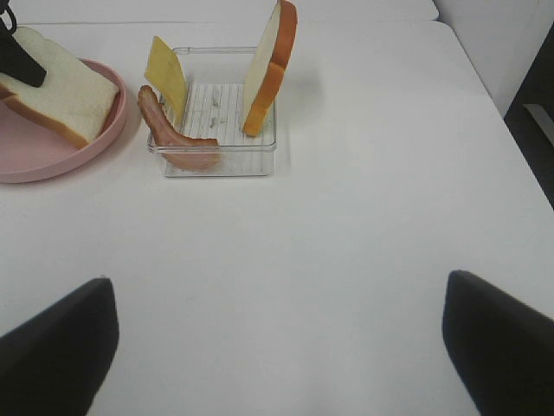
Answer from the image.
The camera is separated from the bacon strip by 0.454 m.
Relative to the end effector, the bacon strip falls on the left.
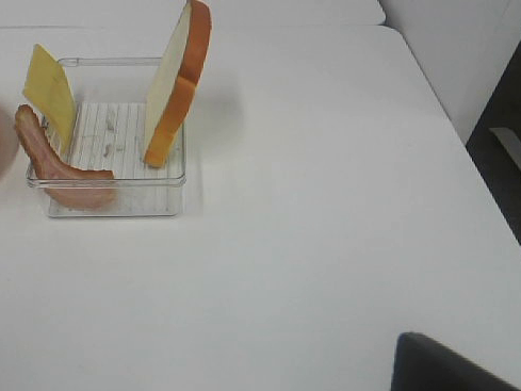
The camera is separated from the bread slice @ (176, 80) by 0.442 m.
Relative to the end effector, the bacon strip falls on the left.
